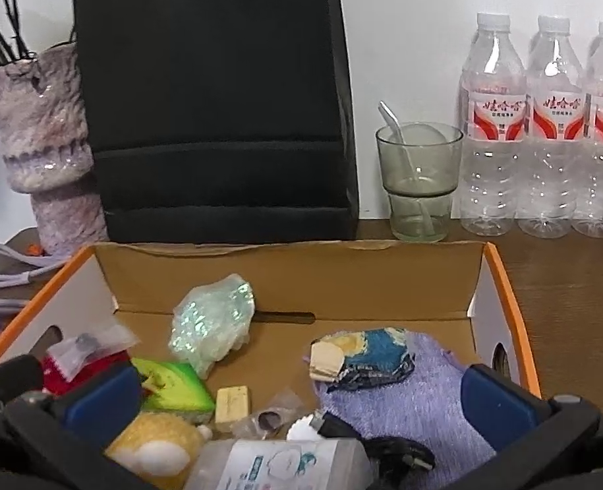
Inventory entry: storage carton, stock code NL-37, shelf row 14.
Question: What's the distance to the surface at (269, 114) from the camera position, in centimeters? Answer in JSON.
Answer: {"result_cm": 41.1}

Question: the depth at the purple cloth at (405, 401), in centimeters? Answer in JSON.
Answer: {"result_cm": 27.2}

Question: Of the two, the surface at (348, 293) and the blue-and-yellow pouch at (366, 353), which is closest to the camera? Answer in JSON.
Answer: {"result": "blue-and-yellow pouch at (366, 353)"}

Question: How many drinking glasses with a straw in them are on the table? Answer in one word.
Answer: One

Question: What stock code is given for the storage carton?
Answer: The stock code for the storage carton is NL-37.

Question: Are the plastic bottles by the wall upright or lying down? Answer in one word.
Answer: Upright

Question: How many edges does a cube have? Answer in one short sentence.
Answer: A cube has twelve edges.

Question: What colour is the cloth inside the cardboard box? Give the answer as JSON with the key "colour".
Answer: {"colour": "purple"}

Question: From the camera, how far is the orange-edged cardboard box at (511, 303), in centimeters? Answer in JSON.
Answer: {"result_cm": 27.3}

